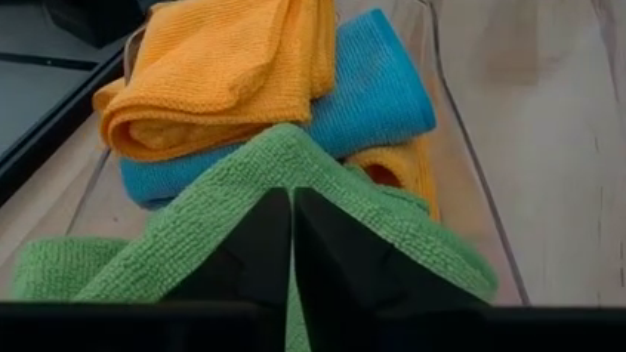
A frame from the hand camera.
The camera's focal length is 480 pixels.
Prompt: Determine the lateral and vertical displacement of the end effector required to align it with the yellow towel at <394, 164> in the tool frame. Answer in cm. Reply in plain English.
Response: To line the gripper up with the yellow towel at <394, 164> in its own frame, it should move 5.0 cm right and 3.0 cm down.

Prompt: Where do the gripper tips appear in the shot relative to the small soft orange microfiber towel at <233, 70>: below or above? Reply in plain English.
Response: In the shot, the gripper tips are below the small soft orange microfiber towel at <233, 70>.

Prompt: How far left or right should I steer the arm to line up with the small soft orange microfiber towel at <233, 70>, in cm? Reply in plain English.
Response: The lateral offset of the small soft orange microfiber towel at <233, 70> from the gripper fingertips is 2.0 cm left.

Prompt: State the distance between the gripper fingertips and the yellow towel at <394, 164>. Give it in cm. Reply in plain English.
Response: Right now, the yellow towel at <394, 164> is 11.3 cm from the gripper tips.

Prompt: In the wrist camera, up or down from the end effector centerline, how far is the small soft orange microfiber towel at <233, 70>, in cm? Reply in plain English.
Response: According to the wrist camera, the small soft orange microfiber towel at <233, 70> sits relative to the claw's center line at 1.0 cm up.

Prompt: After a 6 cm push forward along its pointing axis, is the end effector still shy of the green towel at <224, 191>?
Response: no

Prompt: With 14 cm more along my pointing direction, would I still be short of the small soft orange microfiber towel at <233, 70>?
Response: no

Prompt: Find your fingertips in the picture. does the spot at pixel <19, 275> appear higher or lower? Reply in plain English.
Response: In the picture, the spot at pixel <19, 275> appears lower than the fingertips.

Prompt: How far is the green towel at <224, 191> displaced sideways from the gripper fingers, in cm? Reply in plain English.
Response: Measured left/right from the fingertips, the green towel at <224, 191> sits 2.0 cm left.

